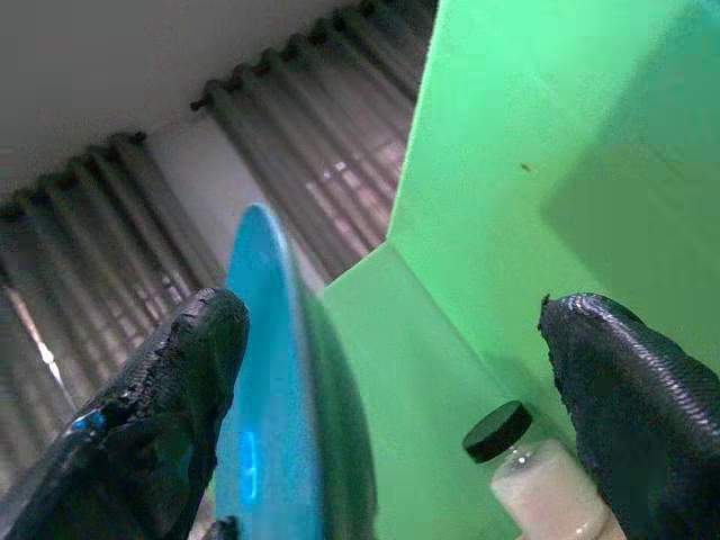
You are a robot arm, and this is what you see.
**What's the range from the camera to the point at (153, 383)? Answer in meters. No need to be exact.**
0.07 meters

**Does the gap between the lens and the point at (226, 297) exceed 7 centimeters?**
Yes

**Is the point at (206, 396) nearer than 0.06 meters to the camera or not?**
No

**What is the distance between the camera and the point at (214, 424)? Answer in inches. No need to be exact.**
3 inches

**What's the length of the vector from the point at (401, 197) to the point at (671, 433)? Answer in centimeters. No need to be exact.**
52 centimeters

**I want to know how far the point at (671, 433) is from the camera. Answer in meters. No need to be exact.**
0.06 meters

